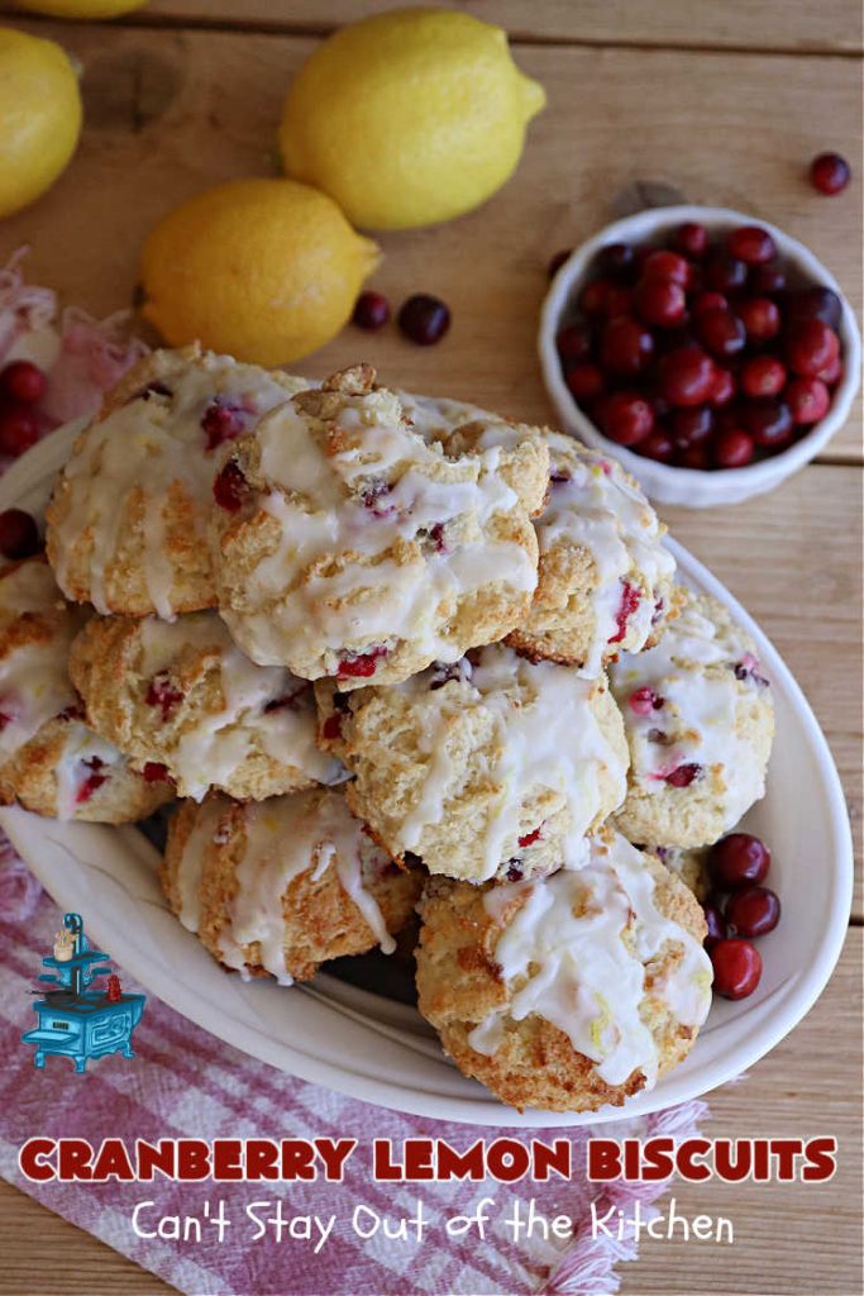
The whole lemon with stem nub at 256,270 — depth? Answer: 67.2 centimeters.
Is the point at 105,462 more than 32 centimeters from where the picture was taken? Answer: Yes.
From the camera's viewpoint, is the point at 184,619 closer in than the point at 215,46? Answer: Yes.
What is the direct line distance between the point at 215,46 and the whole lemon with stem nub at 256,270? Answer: 14.0 centimeters.
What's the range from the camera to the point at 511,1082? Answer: 59.2 centimeters.
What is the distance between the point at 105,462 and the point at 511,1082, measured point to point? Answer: 22.1 centimeters.
